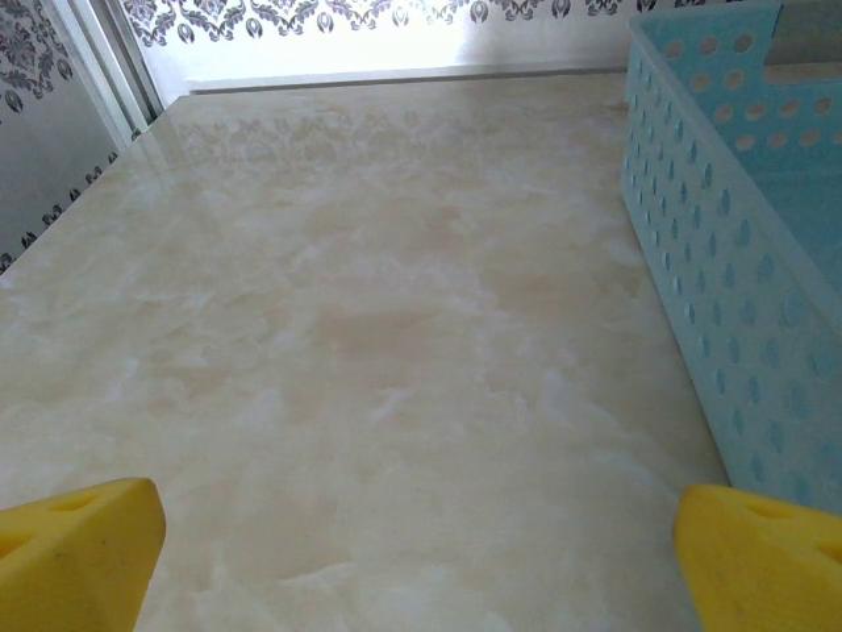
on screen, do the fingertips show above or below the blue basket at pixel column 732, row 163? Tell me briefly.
In the picture, the fingertips are below the blue basket at pixel column 732, row 163.
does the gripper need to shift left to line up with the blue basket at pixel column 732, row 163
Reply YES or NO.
NO
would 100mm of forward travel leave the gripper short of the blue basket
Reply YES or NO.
NO
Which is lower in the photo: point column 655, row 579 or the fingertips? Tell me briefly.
Point column 655, row 579 is lower in the photo.
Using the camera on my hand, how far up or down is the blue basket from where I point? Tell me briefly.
Just 49mm up.
